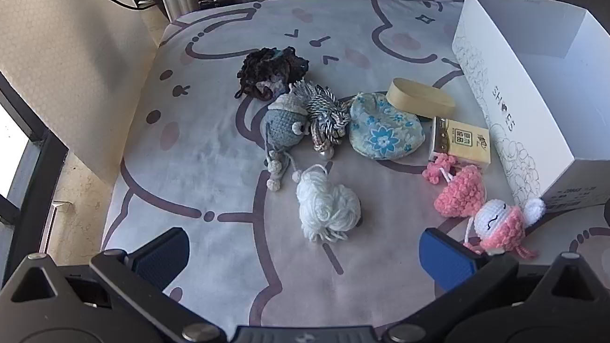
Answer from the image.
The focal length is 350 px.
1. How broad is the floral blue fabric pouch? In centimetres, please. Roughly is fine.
roughly 8 centimetres
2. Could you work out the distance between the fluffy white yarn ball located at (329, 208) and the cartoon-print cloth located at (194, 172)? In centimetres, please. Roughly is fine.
roughly 18 centimetres
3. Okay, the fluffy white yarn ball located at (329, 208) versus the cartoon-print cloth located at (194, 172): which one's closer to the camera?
the fluffy white yarn ball
